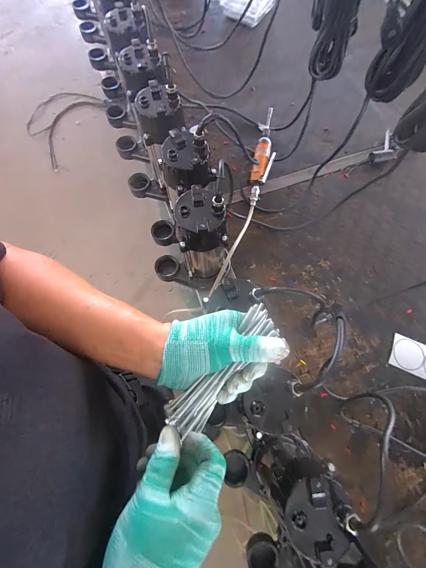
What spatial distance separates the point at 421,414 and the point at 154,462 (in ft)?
1.85

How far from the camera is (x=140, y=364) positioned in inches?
11.37

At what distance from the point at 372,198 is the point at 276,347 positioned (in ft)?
2.06

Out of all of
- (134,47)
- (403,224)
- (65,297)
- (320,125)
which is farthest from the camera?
(320,125)

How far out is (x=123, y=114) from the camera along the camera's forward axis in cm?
78.3

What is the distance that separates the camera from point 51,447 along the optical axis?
214 mm

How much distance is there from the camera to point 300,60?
2.755 ft

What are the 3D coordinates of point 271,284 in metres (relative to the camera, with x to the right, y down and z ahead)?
(0.143, 0.000, 0.643)

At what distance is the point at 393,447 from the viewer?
0.53m

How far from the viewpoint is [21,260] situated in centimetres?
32.7

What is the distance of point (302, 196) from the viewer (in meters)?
0.72

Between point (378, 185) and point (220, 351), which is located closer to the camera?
point (220, 351)

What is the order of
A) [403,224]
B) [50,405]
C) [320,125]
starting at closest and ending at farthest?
[50,405]
[403,224]
[320,125]

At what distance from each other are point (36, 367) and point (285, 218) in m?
0.63

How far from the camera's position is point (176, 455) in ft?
0.83

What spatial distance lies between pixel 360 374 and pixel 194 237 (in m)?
0.46

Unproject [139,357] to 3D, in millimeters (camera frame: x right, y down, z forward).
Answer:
(-77, 78, 288)

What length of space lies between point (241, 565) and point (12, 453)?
1379mm

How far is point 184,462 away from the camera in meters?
0.27

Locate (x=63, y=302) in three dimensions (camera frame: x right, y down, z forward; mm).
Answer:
(-164, 21, 305)

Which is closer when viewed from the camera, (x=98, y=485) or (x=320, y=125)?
(x=98, y=485)

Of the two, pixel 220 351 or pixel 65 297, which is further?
pixel 65 297

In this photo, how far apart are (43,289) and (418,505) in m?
0.72
